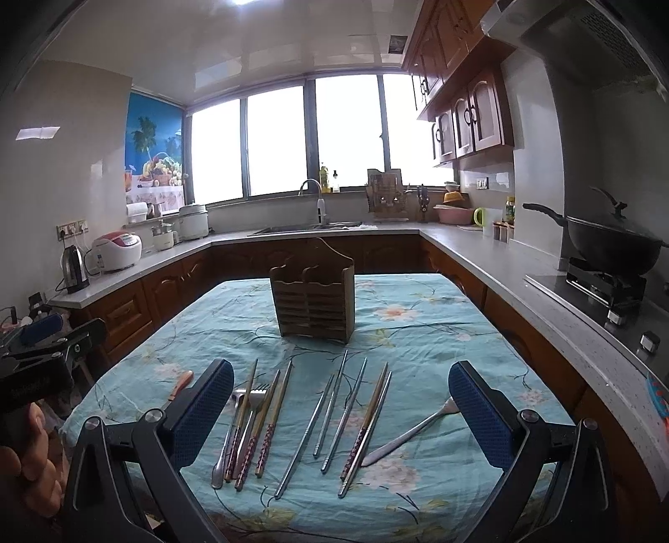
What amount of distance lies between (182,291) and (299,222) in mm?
1200

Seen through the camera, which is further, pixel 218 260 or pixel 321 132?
pixel 321 132

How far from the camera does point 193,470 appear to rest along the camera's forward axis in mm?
186

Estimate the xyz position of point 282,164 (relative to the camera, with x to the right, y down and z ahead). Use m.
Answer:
(-0.512, -1.100, 2.112)

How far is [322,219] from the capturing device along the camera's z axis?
78.44 inches

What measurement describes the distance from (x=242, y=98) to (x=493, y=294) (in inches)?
100.09

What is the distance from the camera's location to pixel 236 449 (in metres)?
0.223

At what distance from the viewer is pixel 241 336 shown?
1.504 ft

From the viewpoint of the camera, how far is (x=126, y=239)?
40.56 inches

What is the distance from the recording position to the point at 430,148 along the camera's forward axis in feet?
6.617

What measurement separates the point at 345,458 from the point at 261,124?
251.5 cm

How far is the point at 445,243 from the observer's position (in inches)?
39.21

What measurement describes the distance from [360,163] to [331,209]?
49.8 centimetres

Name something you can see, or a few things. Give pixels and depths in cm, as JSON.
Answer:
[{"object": "floral tablecloth", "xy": [418, 334], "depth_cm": 43.9}, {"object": "wooden slatted holder", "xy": [312, 307], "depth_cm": 43.1}]

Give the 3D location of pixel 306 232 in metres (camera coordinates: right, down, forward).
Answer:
(-0.206, -0.335, 1.573)

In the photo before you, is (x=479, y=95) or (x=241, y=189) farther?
(x=241, y=189)

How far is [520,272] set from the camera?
588 millimetres
